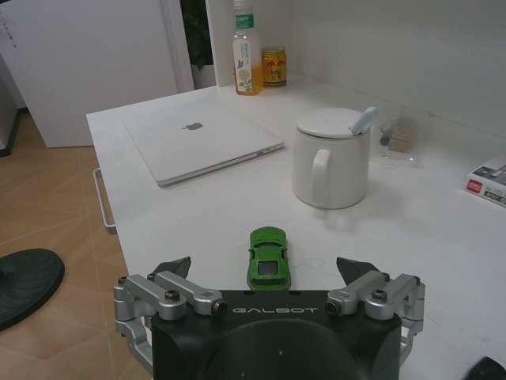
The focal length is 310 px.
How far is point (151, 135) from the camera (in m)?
0.572
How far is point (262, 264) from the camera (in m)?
0.279
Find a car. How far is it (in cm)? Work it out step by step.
Position in the image: (269, 256)
Edges: (249, 258), (288, 258)
Size in pixels = 288 - 249 = 39 px
Actual size ≈ 3.6 cm
Distance from the camera = focal length × actual size / size in pixels = 310 × 3.6 / 39 = 28.6 cm
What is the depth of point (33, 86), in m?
2.237
